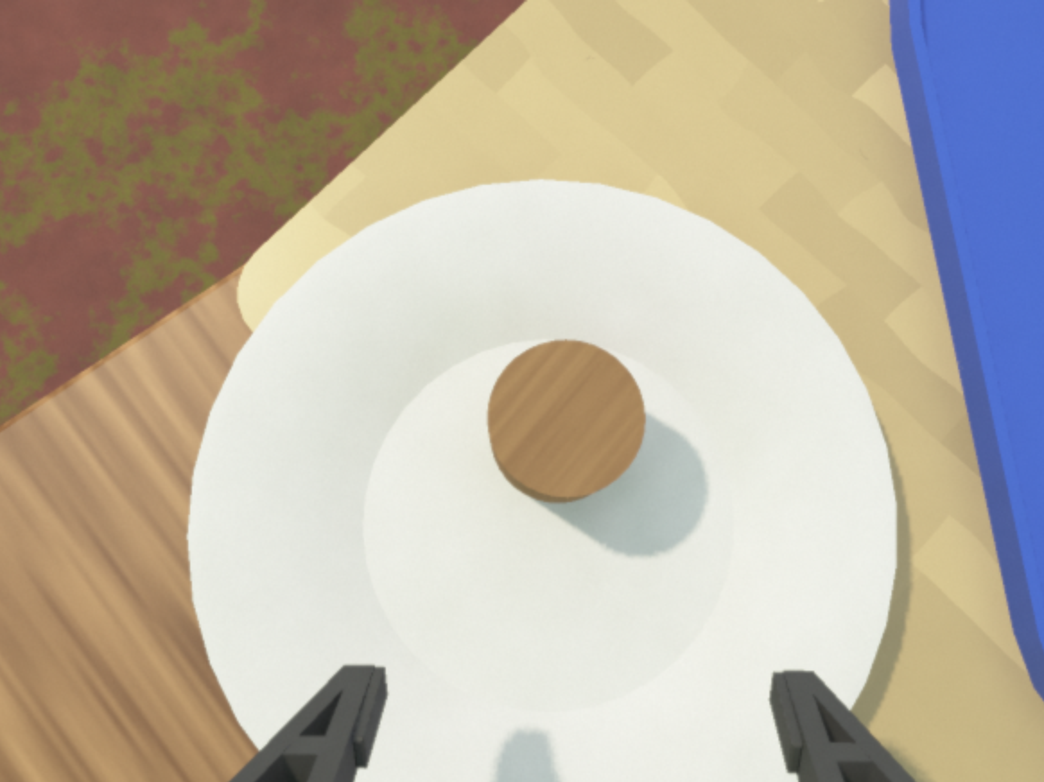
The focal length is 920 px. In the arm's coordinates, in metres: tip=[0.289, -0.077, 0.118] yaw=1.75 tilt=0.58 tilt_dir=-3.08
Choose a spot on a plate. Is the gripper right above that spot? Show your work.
Plate: at (512, 598)
Where the gripper would land: (560, 644)
Offset right in the picture ≈ -0.010 m
Offset up in the picture ≈ 0.010 m
Picture right, in the arm's axes = (cos(yaw), sin(yaw)) = (cos(1.75), sin(1.75)) = (-0.178, 0.984)
Picture up, in the arm's axes = (-sin(yaw), cos(yaw)) = (-0.984, -0.178)
Move = offset right * picture right + offset up * picture up = -0.010 * (-0.178, 0.984) + 0.010 * (-0.984, -0.178) = (-0.008, -0.012) m
Target = tip + move = (0.289, -0.077) + (-0.008, -0.012) = (0.281, -0.089) m
Distance to move = sqrt((-0.008)^2 + (-0.012)^2) = 0.014 m
Lined up (within 0.02 m)? 0.014 < 0.02, so yes
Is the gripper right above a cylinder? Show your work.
Cylinder: at (565, 420)
Where the gripper would land: (560, 644)
Offset right in the picture ≈ -0.002 m
Offset up in the picture ≈ 0.044 m
Picture right, in the arm's axes = (cos(yaw), sin(yaw)) = (cos(1.75), sin(1.75)) = (-0.178, 0.984)
Picture up, in the arm's axes = (-sin(yaw), cos(yaw)) = (-0.984, -0.178)
Move = offset right * picture right + offset up * picture up = -0.002 * (-0.178, 0.984) + 0.044 * (-0.984, -0.178) = (-0.043, -0.010) m
Target = tip + move = (0.289, -0.077) + (-0.043, -0.010) = (0.246, -0.087) m
Distance to move = sqrt((-0.043)^2 + (-0.010)^2) = 0.044 m
Lined up (within 0.02 m)? 0.044 >= 0.02, so no
